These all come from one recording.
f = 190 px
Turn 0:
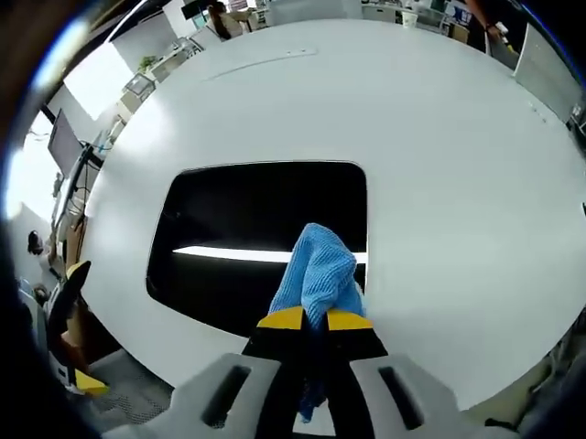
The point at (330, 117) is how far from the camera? 19.8 cm
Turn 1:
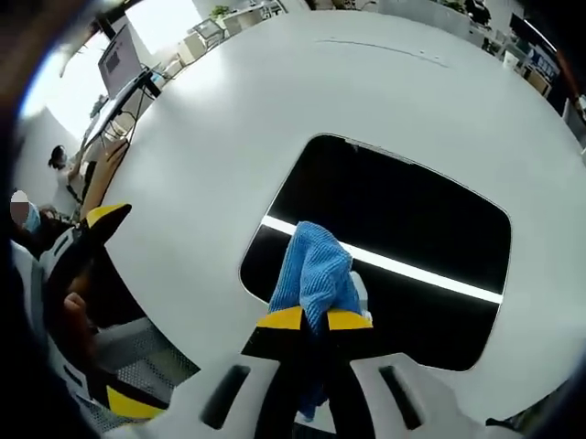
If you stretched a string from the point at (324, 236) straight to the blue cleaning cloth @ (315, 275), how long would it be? 2.4 cm
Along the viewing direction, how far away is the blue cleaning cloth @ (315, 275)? 9.7 cm
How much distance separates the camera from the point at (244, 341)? 13.2 cm
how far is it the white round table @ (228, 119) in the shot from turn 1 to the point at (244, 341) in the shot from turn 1 25.6 cm
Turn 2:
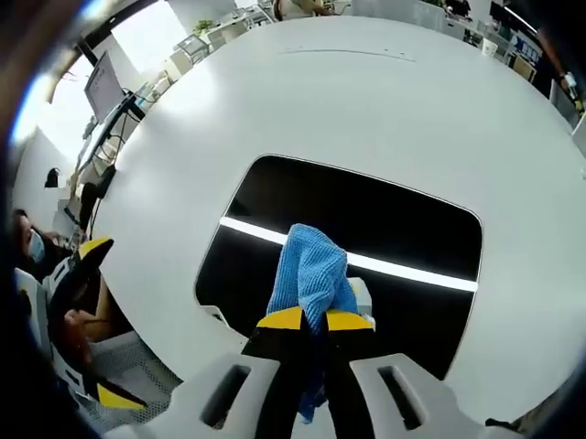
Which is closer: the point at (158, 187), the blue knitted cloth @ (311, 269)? The blue knitted cloth @ (311, 269)
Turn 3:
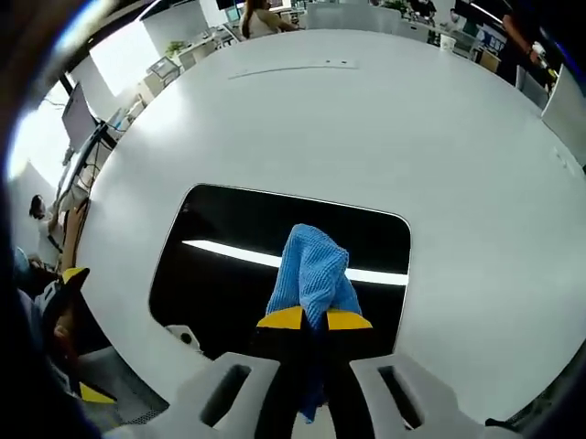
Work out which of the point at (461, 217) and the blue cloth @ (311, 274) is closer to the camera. The blue cloth @ (311, 274)
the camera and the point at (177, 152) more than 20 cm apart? Yes
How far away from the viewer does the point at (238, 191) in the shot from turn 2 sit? 17.8 cm
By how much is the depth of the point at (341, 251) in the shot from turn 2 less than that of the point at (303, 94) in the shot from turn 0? 11.9 cm
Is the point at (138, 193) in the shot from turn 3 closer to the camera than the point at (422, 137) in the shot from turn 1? No
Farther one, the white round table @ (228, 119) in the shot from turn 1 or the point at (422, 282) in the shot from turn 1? The white round table @ (228, 119) in the shot from turn 1
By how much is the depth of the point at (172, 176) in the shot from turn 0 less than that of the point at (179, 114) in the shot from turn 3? 8.5 cm
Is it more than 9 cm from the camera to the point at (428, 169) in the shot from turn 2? Yes
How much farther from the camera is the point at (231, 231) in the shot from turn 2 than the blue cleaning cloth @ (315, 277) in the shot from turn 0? 6.8 cm
